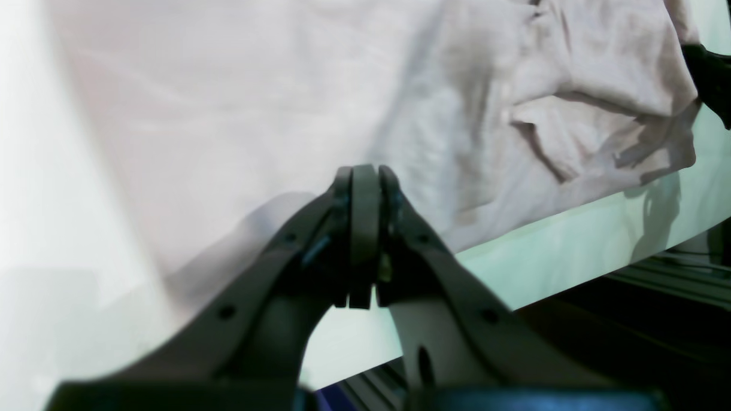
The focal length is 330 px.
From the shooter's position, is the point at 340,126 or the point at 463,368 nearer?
the point at 463,368

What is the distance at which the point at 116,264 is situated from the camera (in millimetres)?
170

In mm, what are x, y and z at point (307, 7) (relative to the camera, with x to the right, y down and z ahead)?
(-33, -114, 186)

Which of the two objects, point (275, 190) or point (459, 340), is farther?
point (275, 190)

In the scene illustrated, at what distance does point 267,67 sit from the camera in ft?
0.610

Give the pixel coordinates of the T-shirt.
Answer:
(276, 94)

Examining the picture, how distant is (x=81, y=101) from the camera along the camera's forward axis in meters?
0.156

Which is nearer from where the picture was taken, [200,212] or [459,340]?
[459,340]

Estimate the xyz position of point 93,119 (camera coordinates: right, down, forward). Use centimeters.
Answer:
(-13.4, -4.3, 15.9)

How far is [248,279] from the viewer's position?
0.071 meters

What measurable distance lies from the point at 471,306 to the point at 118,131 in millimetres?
186

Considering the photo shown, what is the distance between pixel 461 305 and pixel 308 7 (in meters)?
0.189

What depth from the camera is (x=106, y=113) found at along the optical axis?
16.1 centimetres

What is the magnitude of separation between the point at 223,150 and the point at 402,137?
113 mm

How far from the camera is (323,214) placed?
95 mm

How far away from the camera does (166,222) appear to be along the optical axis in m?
0.177

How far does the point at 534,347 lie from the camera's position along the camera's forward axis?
0.185ft

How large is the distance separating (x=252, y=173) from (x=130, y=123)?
0.211ft
